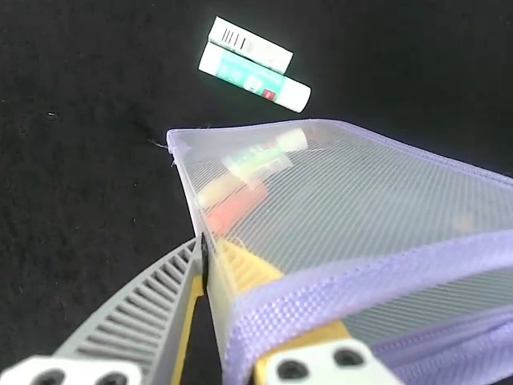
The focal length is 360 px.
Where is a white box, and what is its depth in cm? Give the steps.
Position in the image: (250, 42)
Edge pixels: (211, 28), (289, 63)
Apparent size = sqrt((289 - 211)^2 + (63 - 28)^2) = 85 px
Actual size: about 6.5 cm
Depth = focal length * actual size / apparent size = 360 * 6.5 / 85 = 27.5 cm
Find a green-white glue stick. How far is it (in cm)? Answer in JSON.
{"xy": [255, 78], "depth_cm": 28.7}
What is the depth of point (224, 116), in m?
0.280
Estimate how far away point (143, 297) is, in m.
0.099
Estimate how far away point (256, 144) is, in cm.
27.4
